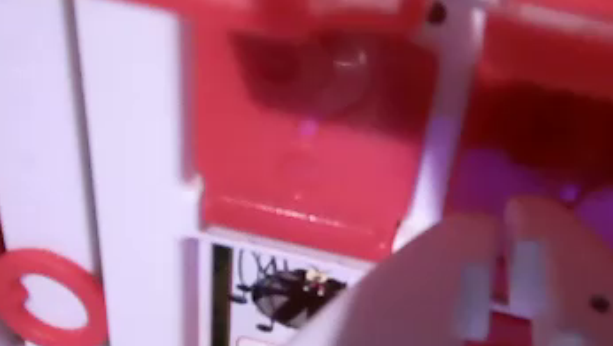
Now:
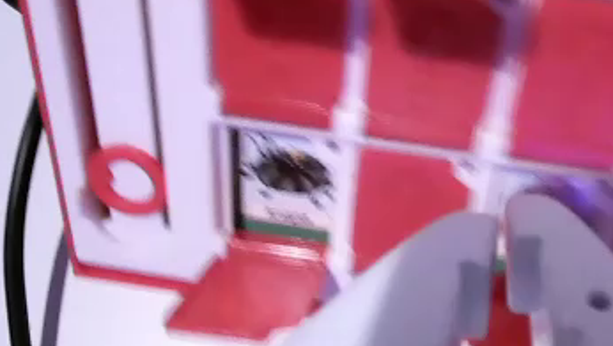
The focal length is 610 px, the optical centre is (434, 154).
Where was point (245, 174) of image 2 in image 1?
[236, 300]
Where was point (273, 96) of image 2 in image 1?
[289, 206]
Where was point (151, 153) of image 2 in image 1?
[84, 264]
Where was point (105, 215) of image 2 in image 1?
[15, 344]
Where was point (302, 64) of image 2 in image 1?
[342, 160]
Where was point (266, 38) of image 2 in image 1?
[285, 113]
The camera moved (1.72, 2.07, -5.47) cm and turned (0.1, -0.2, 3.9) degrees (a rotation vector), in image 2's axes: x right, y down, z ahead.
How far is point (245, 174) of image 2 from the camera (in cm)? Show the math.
In image 1: (236, 300)
Lens distortion: small
With the camera's turn undone = (236, 300) rotated by (-0.1, 0.2, -3.9) degrees = (249, 314)
Disparity in y = 314 − 174 = 140 px
Pixels from centre = 314 − 154 = 160 px
Depth = (focal length × move down − pixels from centre × move ahead) / disparity = (610 × 2.07 − 160 × (-5.47)) / 140 = (1262.7 − (-875.2)) / 140 = 2137.9 / 140 = 15.3 cm
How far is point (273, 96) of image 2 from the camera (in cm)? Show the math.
In image 1: (289, 206)
Lens distortion: small
With the camera's turn undone = (289, 206) rotated by (-0.1, 0.2, -3.9) degrees = (295, 217)
Disparity in y = 217 − 96 = 121 px
Pixels from centre = 217 − 154 = 63 px
Depth = (focal length × move down − pixels from centre × move ahead) / disparity = (610 × 2.07 − 63 × (-5.47)) / 121 = (1262.7 − (-344.61)) / 121 = 1607.31 / 121 = 13.3 cm
